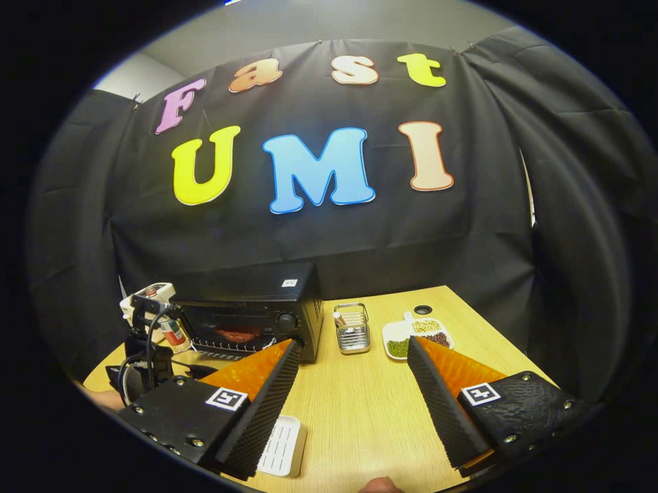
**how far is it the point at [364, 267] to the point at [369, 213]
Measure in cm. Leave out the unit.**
19.8

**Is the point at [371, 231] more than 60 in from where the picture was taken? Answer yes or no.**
no

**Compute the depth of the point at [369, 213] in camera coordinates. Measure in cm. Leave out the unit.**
67.9

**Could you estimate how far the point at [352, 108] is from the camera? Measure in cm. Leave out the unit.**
61.7

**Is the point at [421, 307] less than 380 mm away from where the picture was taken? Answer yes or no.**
no

